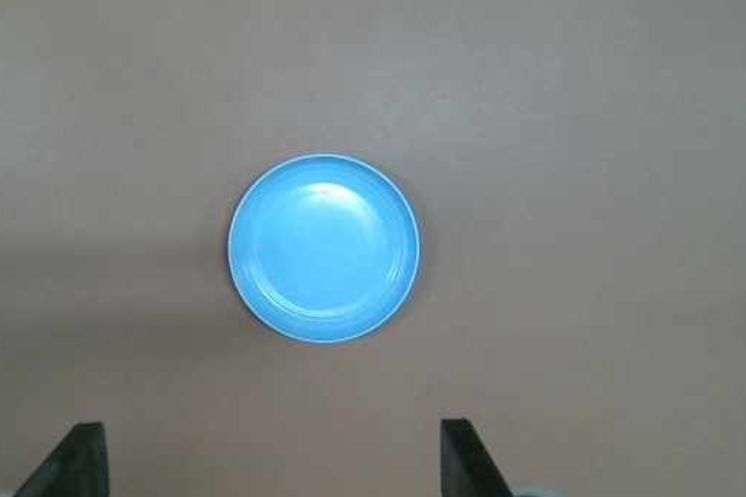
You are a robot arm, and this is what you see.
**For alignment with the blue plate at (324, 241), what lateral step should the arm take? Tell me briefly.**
Approximately 1.1 in right.

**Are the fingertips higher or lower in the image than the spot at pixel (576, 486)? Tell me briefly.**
The fingertips are higher in the image.

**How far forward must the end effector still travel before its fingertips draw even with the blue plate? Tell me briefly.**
Roughly 17.3 in ahead of the tips.

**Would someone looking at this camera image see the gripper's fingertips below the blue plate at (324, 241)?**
Yes.

